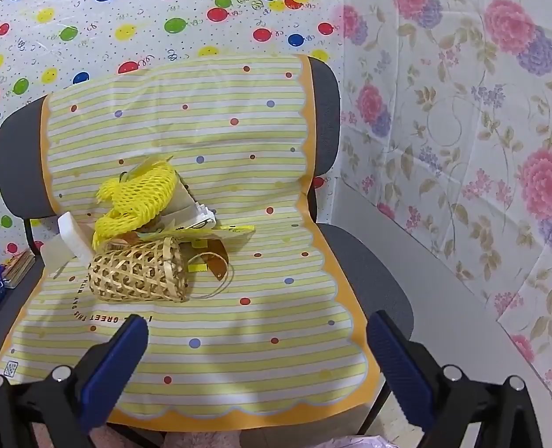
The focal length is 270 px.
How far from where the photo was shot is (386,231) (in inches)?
28.22

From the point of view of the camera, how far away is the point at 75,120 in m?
0.405

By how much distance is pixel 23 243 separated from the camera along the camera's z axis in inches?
22.80

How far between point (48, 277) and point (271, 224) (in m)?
0.493

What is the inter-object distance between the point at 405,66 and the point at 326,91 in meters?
0.226

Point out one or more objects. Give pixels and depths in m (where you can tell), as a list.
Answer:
- woven bamboo basket (138, 276): 0.313 m
- yellow striped mat (257, 333): 0.329 m
- white foam block (74, 232): 0.364 m
- grey chair (367, 262): 0.444 m
- yellow foam net (138, 196)

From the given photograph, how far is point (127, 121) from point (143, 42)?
0.258 metres

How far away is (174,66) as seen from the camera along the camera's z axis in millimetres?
440

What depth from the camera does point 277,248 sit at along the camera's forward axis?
0.493 m

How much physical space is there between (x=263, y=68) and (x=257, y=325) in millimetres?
463

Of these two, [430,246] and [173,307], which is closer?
[173,307]

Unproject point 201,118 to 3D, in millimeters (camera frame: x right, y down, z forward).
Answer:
(-137, -200, 470)

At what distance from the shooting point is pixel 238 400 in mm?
257

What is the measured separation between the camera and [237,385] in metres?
0.267

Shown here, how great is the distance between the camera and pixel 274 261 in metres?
0.461

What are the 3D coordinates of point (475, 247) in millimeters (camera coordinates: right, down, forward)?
(404, 39, 437)

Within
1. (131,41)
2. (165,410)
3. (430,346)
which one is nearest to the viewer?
(165,410)

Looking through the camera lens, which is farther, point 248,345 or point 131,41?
point 131,41
